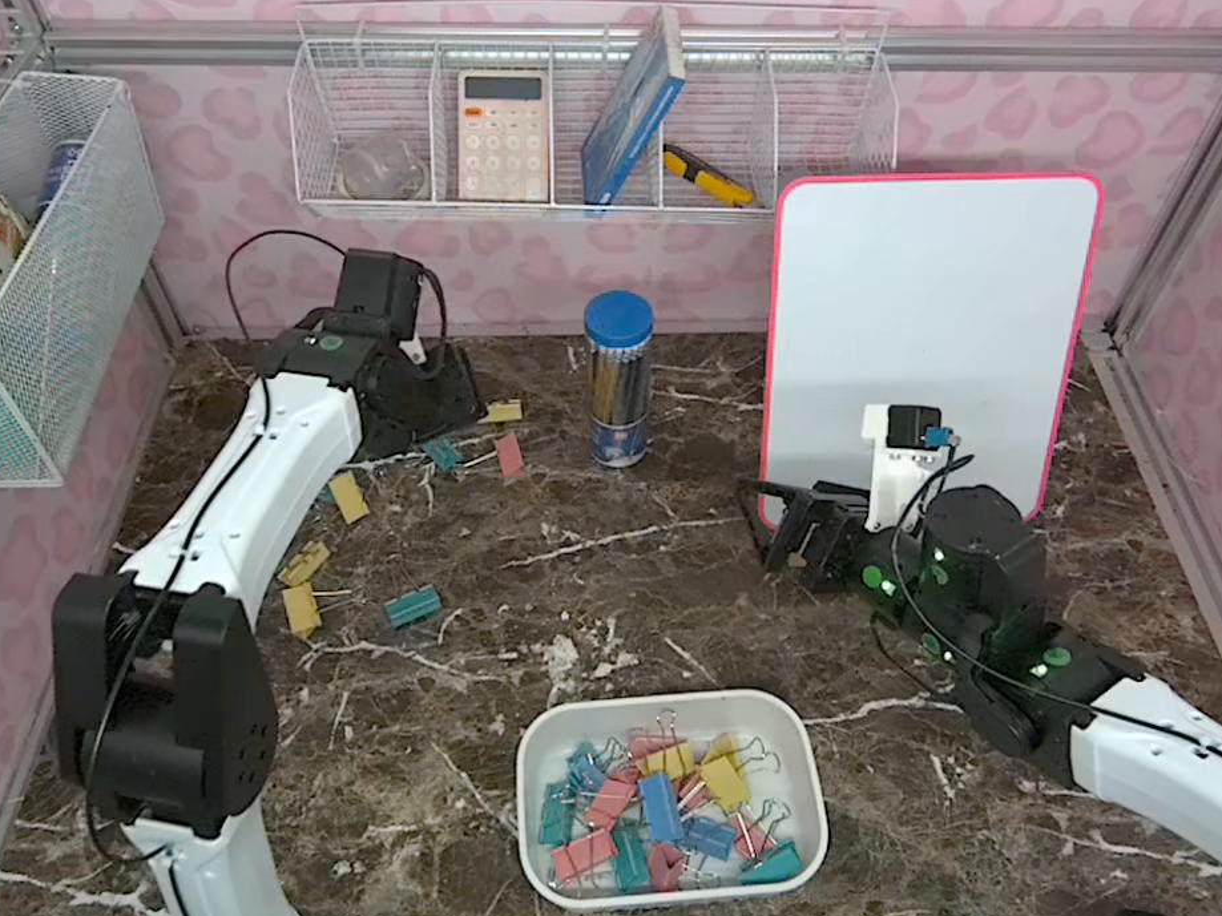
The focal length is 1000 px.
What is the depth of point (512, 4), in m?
0.96
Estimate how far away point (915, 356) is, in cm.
90.8
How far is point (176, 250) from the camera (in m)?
1.18
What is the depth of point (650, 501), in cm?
106.9
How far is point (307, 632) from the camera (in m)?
0.97
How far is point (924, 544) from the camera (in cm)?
61.5
